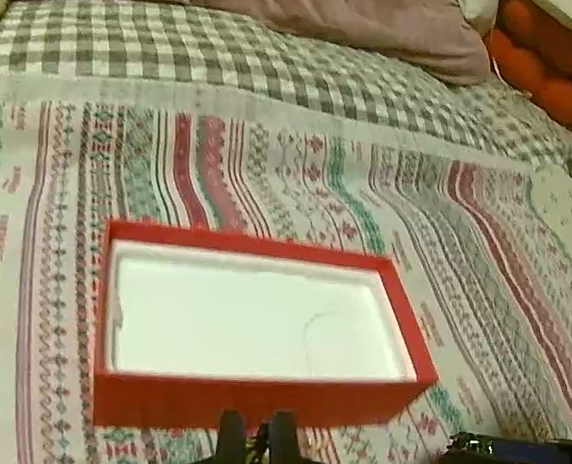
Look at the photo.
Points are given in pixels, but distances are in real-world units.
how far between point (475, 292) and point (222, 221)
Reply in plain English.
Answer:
It's about 231 mm.
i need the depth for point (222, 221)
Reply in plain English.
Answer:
Roughly 334 mm from the viewpoint.
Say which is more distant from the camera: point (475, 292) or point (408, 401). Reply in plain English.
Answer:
I think point (475, 292).
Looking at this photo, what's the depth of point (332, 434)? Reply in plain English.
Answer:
Its depth is about 250 mm.
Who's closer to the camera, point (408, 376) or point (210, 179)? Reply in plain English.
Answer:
The nearer one is point (408, 376).
